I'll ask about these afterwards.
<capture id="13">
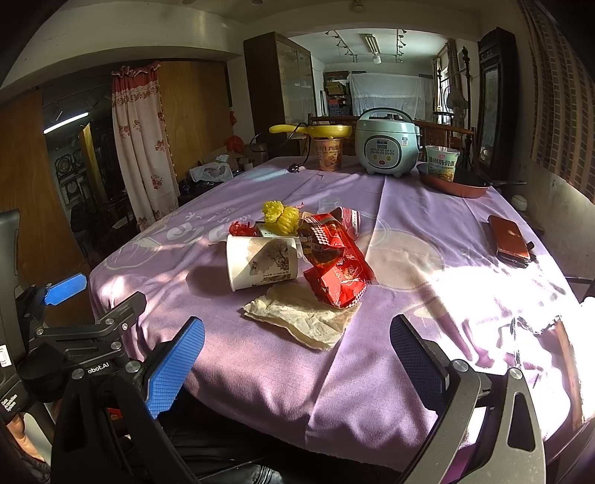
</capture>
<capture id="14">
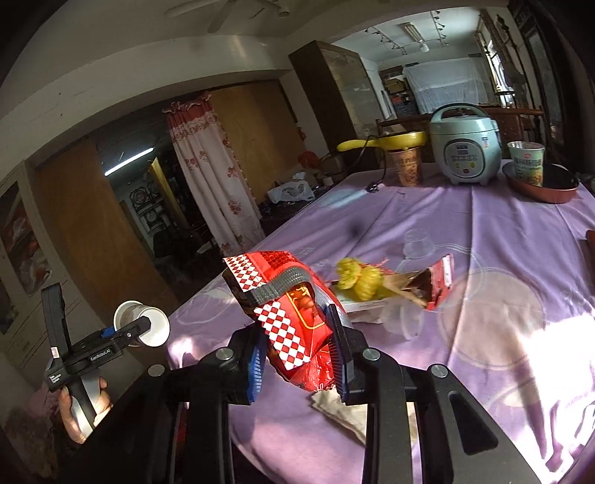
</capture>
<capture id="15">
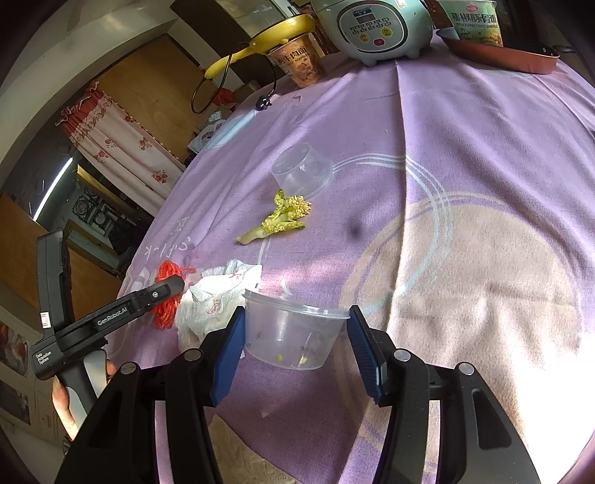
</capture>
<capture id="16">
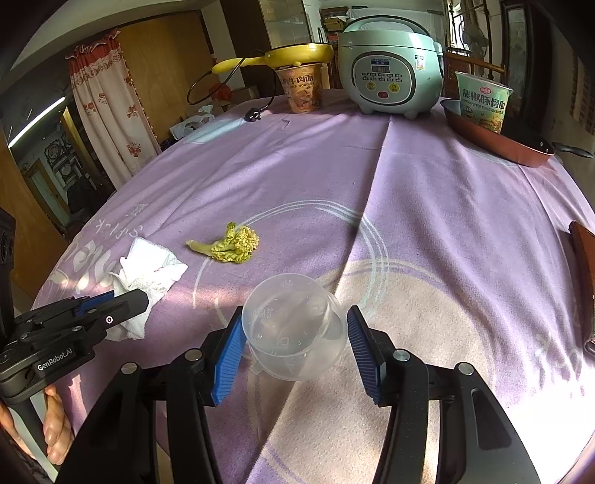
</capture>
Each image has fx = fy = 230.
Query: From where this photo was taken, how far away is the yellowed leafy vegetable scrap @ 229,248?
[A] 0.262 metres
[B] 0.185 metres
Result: B
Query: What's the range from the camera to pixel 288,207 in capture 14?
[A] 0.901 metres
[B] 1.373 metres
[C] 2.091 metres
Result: C
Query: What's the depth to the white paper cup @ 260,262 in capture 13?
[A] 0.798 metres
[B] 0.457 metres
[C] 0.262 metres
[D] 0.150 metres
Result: C
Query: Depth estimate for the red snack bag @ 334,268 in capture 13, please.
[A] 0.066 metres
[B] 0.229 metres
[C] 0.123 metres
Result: B
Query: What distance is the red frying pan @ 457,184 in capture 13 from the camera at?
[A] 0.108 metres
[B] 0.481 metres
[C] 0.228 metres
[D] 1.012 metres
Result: B
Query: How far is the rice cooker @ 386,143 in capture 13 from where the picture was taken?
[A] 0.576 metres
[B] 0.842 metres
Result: A
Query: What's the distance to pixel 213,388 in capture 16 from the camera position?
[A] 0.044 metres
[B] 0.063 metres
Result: B
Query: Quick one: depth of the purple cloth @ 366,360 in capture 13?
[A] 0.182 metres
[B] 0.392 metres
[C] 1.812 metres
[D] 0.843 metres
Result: A
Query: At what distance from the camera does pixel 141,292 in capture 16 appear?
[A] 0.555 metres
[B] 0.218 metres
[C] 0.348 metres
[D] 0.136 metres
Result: D
